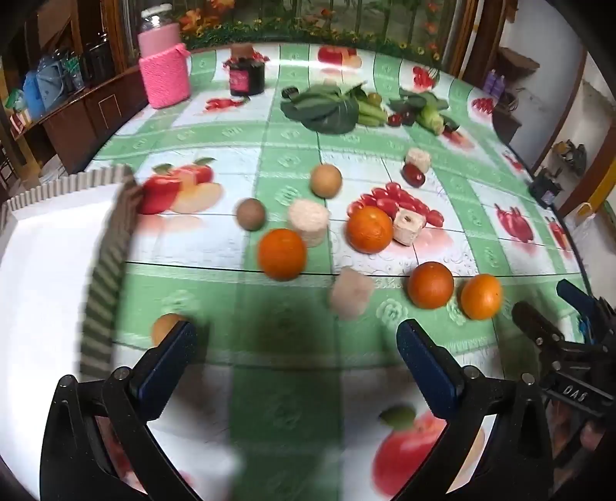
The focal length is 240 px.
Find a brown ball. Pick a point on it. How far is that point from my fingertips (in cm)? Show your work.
Where the fingertips would meet: pixel (296, 314), depth ≈ 13.1 cm
Brown ball: pixel (326, 178), depth ≈ 17.3 cm
Forward = object depth − fingertip depth = 17.3 − 13.1 = 4.2 cm
Right of the fingertips ≈ 2.3 cm
Down from the fingertips ≈ -9.1 cm
Distance = √(forward² + right² + down²) = √(4.2² + 2.3² + (-9.1)²) = 10.3 cm
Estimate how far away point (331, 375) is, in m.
0.12
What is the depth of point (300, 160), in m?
0.21
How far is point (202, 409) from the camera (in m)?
0.10
